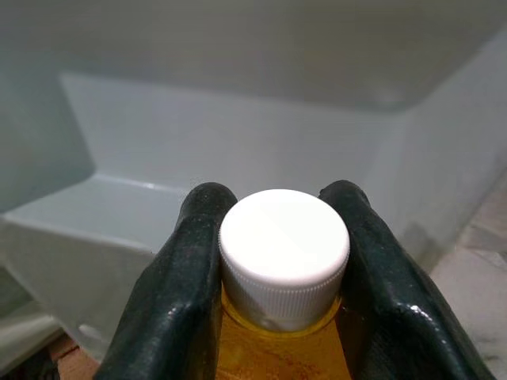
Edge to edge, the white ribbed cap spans 1.0 in.
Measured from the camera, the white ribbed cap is 2.6 in away.
